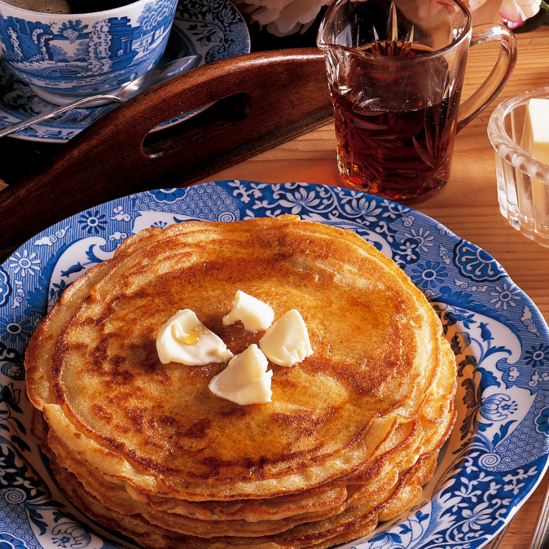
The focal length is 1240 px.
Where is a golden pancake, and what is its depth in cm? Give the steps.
Pixel: (221, 445)
Opposite edges: (28, 392), (453, 386)
Size in the image = sqrt((453 - 28)^2 + (392 - 386)^2) = 425 px
True size: about 16.1 cm
Depth = focal length * true size / size in the image = 1240 * 16.1 / 425 = 47.0 cm
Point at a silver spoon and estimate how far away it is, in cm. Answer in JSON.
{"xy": [116, 97], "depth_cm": 62.4}
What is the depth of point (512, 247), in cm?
58.9
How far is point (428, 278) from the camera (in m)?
0.543
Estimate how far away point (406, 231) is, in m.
0.559
